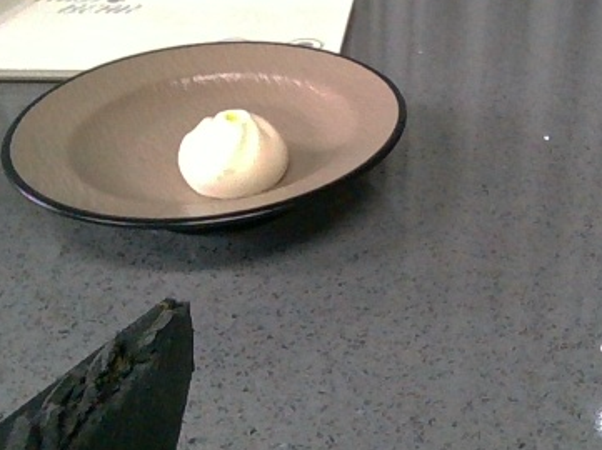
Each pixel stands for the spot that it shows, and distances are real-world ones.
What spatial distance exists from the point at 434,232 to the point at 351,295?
0.224ft

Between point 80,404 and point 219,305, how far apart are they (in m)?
0.25

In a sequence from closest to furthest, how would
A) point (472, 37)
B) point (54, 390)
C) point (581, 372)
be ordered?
point (54, 390)
point (581, 372)
point (472, 37)

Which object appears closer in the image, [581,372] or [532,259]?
[581,372]

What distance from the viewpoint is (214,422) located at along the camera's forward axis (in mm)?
273

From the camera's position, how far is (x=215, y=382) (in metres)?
0.29

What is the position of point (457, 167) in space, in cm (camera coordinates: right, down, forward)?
(10.1, -3.7, 41.9)

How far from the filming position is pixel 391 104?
394 millimetres

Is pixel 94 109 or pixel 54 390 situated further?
pixel 94 109

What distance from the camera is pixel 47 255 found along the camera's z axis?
14.71 inches

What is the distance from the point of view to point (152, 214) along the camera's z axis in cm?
31.7

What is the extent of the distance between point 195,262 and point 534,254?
0.582ft

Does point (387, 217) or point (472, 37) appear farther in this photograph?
point (472, 37)

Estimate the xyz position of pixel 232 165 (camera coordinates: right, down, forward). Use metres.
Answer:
(-0.034, -0.031, 0.348)

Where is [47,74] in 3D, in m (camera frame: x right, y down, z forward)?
(-0.209, -0.127, 0.576)

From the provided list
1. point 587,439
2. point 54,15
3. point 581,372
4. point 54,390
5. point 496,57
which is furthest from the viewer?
point 54,15

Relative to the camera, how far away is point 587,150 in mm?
424

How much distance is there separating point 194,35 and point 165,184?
12.02 inches

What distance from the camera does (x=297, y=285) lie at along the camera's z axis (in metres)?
0.34

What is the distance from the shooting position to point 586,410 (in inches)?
10.10

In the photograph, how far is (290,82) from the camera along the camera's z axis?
455 millimetres

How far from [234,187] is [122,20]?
1.337 feet

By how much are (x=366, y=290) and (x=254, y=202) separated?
2.73 inches
